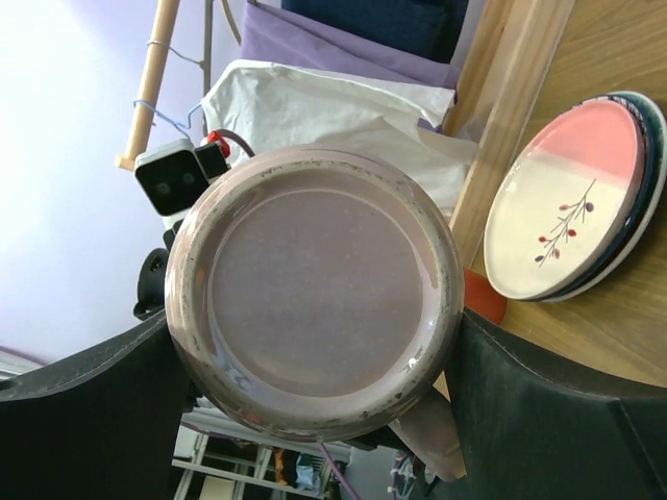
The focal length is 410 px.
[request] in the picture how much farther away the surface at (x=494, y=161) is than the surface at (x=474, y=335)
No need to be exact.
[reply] 19in
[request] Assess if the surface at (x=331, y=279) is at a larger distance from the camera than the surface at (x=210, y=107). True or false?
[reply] false
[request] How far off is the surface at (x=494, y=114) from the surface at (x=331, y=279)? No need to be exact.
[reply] 22in
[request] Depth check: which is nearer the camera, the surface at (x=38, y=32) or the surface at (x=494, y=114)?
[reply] the surface at (x=494, y=114)
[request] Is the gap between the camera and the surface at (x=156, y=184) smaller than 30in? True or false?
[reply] true
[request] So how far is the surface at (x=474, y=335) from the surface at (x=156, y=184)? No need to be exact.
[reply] 10in
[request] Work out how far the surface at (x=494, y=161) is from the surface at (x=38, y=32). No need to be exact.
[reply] 45in
